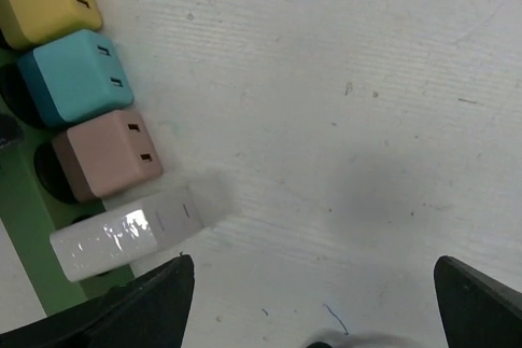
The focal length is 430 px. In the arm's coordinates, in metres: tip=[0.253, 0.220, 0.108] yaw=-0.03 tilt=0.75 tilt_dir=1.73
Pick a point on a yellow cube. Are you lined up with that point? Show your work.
Yellow cube: pixel (42, 0)
Going straight down, the gripper lands at: (343, 224)
Gap right in the image ≈ -0.154 m
Gap up in the image ≈ 0.118 m
Image right, in the arm's axes = (cos(yaw), sin(yaw)) = (cos(-0.03), sin(-0.03)) = (1.000, -0.030)
Image up, in the arm's axes = (-sin(yaw), cos(yaw)) = (0.030, 1.000)
Move = gap right * image right + gap up * image up = -0.154 * (1.000, -0.030) + 0.118 * (0.030, 1.000) = (-0.150, 0.123) m
Target = tip + move = (0.253, 0.220) + (-0.150, 0.123) = (0.103, 0.343) m
Length of the move = sqrt((-0.150)^2 + 0.123^2) = 0.194 m
Lined up (within 0.02 m)? 0.194 >= 0.02, so no
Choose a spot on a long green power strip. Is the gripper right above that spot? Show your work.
Long green power strip: pixel (32, 214)
Going straight down, the gripper lands at: (343, 224)
Gap right in the image ≈ -0.158 m
Gap up in the image ≈ 0.008 m
Image right, in the arm's axes = (cos(yaw), sin(yaw)) = (cos(-0.03), sin(-0.03)) = (1.000, -0.030)
Image up, in the arm's axes = (-sin(yaw), cos(yaw)) = (0.030, 1.000)
Move = gap right * image right + gap up * image up = -0.158 * (1.000, -0.030) + 0.008 * (0.030, 1.000) = (-0.158, 0.013) m
Target = tip + move = (0.253, 0.220) + (-0.158, 0.013) = (0.095, 0.233) m
Length of the move = sqrt((-0.158)^2 + 0.013^2) = 0.159 m
Lined up (within 0.02 m)? 0.159 >= 0.02, so no
